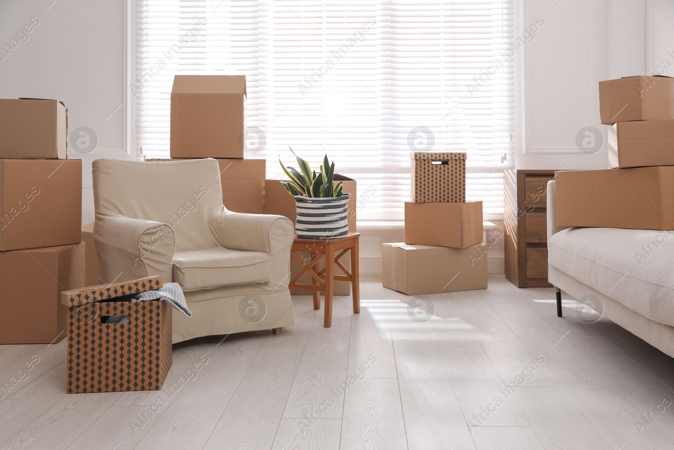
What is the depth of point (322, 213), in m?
2.49
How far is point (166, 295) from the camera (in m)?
1.75
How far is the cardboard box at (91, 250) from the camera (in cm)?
277.7
